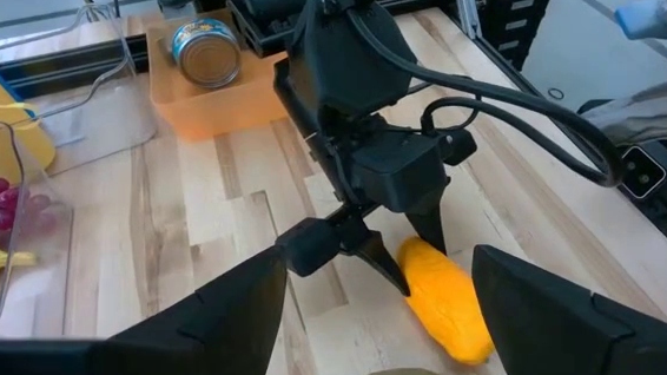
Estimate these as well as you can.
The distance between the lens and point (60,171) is 0.461 m.
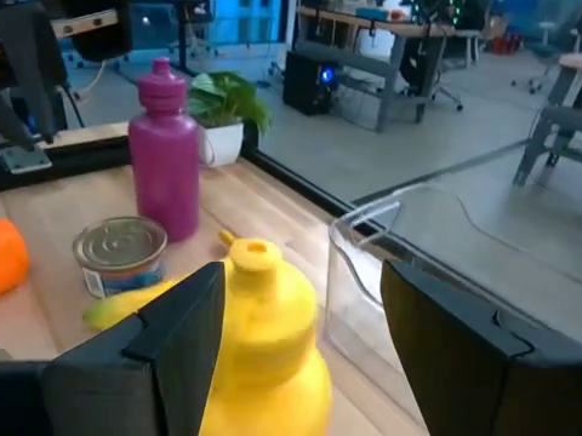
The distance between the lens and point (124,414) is 0.049 m.
